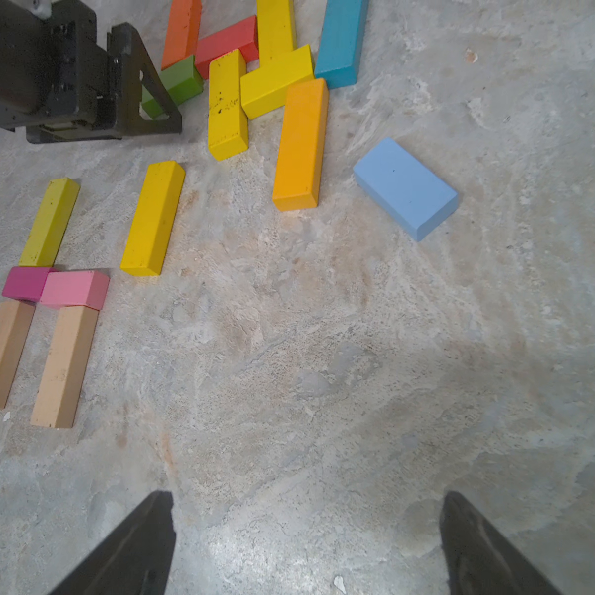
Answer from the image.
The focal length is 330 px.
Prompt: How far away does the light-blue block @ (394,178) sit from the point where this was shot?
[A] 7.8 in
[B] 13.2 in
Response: [A]

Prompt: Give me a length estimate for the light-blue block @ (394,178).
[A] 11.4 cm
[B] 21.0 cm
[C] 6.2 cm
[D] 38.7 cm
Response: [C]

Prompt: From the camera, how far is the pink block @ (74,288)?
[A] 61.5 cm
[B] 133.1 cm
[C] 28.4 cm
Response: [C]

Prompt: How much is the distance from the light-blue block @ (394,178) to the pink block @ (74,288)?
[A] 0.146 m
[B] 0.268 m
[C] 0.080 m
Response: [B]

